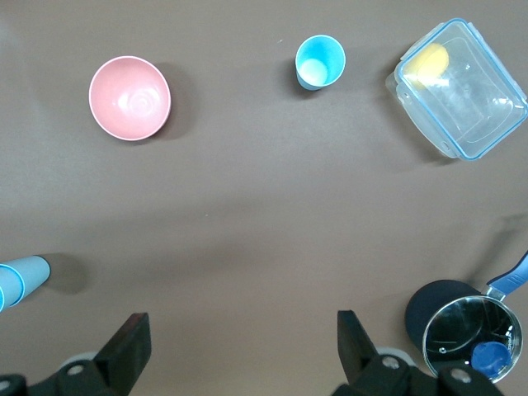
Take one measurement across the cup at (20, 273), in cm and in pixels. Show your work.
Real size ≈ 6.8 cm
Endpoints: (17, 259), (26, 296)
Size in pixels = sqrt((26 - 17)^2 + (296 - 259)^2) = 38 px
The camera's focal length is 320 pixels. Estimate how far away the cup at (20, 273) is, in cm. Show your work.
Distance from the camera = focal length * real size / size in pixels = 320 * 6.8 / 38 = 57.3 cm
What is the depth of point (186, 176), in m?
0.591
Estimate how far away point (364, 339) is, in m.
0.120
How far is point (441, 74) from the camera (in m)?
0.512
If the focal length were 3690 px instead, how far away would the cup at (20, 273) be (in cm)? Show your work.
Distance from the camera = focal length * real size / size in pixels = 3690 * 6.8 / 38 = 660.3 cm
